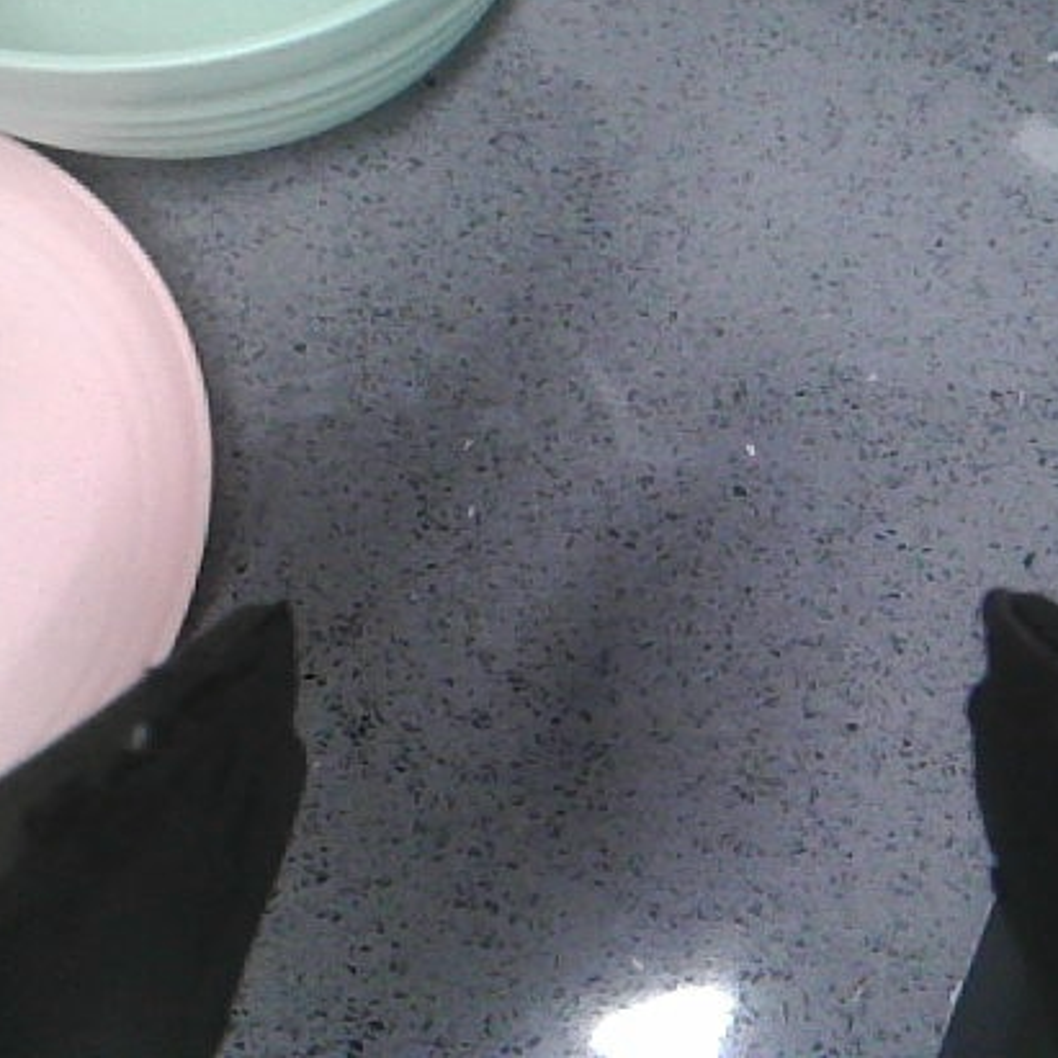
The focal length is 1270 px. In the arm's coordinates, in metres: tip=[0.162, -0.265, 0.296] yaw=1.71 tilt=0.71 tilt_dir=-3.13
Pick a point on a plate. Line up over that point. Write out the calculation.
Plate: at (14, 446)
Spot straight below the gripper: (519, 808)
Gap right in the picture ≈ -0.118 m
Gap up in the picture ≈ 0.075 m
Picture right, in the arm's axes = (cos(yaw), sin(yaw)) = (cos(1.71), sin(1.71)) = (-0.139, 0.990)
Picture up, in the arm's axes = (-sin(yaw), cos(yaw)) = (-0.990, -0.139)
Move = gap right × picture right + gap up × picture up = -0.118 × (-0.139, 0.990) + 0.075 × (-0.990, -0.139) = (-0.058, -0.127) m
Goal = tip + move = (0.162, -0.265) + (-0.058, -0.127) = (0.104, -0.392) m
Length of the move = √((-0.058)² + (-0.127)²) = 0.140 m
Lined up to begin with (within 0.02 m)? 0.140 ≥ 0.02, so no
